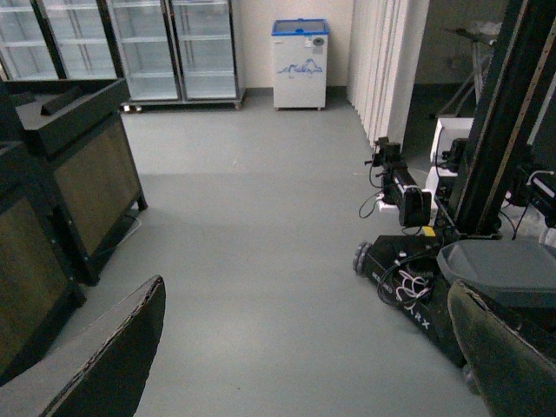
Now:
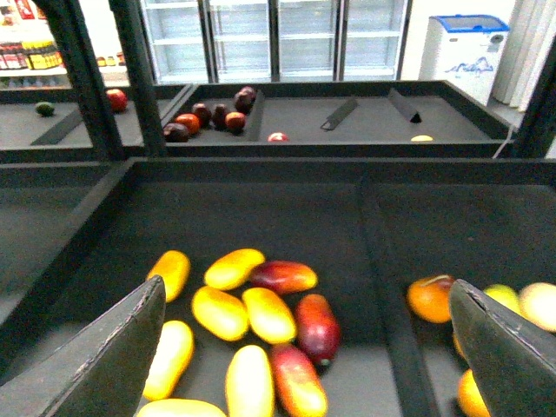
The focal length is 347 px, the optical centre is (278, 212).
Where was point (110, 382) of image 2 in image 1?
on the gripper
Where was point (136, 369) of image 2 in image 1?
on the gripper
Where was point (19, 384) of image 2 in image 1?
on the gripper
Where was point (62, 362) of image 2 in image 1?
on the gripper
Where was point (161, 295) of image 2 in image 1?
on the gripper
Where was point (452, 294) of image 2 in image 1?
on the gripper
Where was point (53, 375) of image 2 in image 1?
on the gripper
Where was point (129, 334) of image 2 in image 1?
on the gripper
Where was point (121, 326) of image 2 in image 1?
on the gripper
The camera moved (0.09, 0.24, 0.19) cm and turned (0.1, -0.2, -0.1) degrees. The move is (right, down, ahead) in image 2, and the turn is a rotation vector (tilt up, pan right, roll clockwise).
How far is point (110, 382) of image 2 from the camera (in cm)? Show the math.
In image 1: it moves with the camera, so can't triangulate
Estimated depth: about 7.3 cm
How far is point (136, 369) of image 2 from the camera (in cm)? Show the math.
In image 1: it moves with the camera, so can't triangulate
Estimated depth: about 8.3 cm
